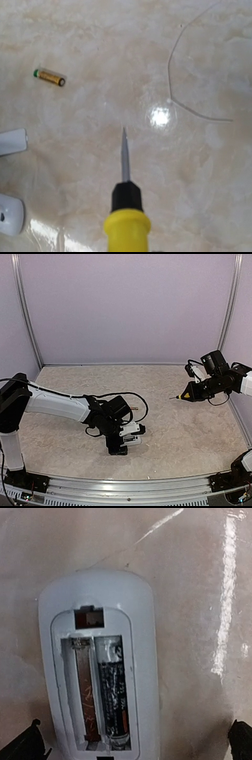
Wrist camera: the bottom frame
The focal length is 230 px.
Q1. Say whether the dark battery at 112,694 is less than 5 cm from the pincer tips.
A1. yep

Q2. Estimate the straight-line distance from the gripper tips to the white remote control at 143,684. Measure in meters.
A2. Looks like 0.034 m.

